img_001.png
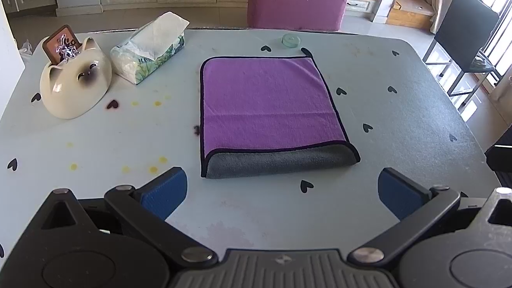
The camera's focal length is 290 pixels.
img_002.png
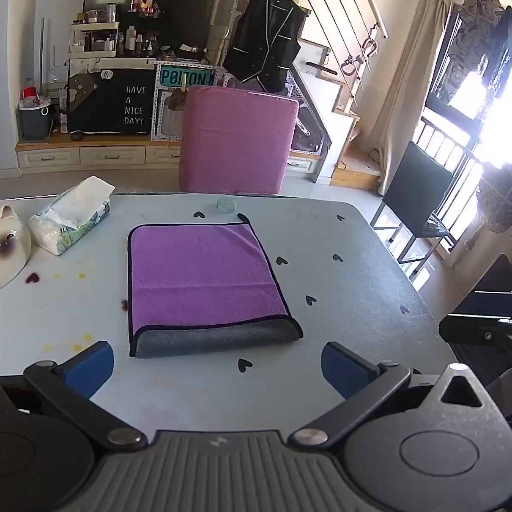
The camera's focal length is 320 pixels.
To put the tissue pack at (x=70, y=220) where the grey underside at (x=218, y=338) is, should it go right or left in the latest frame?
Right.

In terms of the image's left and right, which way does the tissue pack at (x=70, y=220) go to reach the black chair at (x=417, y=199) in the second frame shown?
Right.

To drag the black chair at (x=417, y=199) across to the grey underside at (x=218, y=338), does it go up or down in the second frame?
Down.

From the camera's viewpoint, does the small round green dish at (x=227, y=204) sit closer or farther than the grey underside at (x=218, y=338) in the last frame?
Farther.

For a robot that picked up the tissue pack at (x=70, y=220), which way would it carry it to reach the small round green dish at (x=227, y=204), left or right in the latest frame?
Right.

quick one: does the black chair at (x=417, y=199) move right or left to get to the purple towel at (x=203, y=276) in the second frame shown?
Left.

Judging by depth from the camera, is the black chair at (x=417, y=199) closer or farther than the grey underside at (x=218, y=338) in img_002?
Farther.

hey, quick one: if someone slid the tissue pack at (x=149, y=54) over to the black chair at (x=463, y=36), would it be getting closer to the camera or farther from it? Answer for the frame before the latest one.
Farther.

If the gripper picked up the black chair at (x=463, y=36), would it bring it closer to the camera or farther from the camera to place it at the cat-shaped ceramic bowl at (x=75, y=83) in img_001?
Closer.

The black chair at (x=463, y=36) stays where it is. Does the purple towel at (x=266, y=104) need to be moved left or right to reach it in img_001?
Right.

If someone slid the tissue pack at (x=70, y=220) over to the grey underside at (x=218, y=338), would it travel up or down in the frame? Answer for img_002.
Down.

